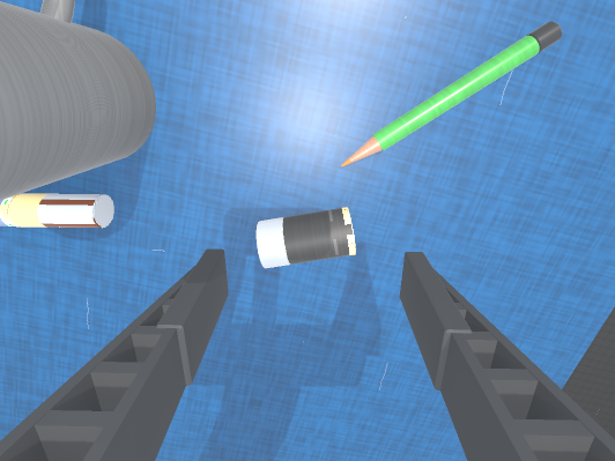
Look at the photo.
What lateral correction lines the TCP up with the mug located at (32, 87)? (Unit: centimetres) 8.3 cm to the left
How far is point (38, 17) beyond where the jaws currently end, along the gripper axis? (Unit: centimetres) 2.6 cm
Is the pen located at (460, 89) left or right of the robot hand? right
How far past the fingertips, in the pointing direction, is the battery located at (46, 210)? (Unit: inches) 2.0 in
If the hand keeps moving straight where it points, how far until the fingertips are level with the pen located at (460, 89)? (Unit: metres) 0.063 m
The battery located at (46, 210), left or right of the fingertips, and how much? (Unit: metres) 0.139 m to the left
